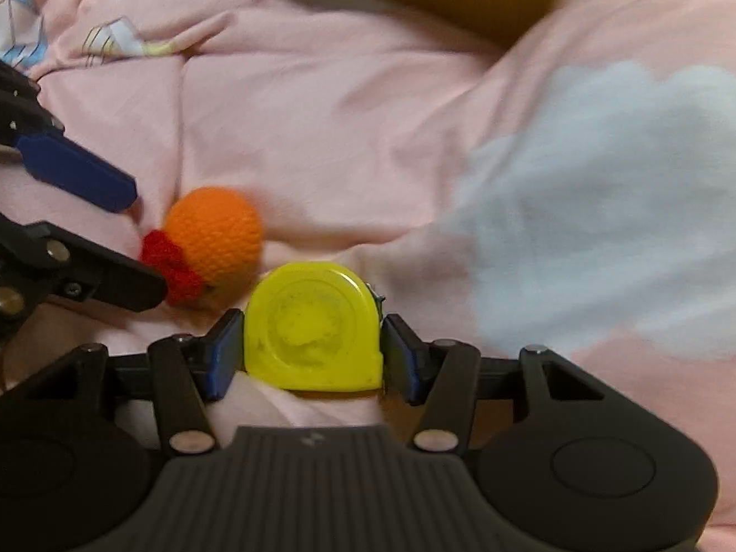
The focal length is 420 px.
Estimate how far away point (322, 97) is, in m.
0.20
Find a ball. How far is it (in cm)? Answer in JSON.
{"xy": [217, 232], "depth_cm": 16.7}
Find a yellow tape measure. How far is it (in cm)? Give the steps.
Location: (314, 330)
Opposite edges: (313, 261), (313, 392)
Size in pixels = 392 − 261 = 131 px
Real size ≈ 4.5 cm
Depth = focal length × real size ÷ size in pixels = 420 × 4.5 ÷ 131 = 14.4 cm
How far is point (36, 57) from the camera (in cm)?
22.0
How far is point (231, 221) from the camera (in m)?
0.17
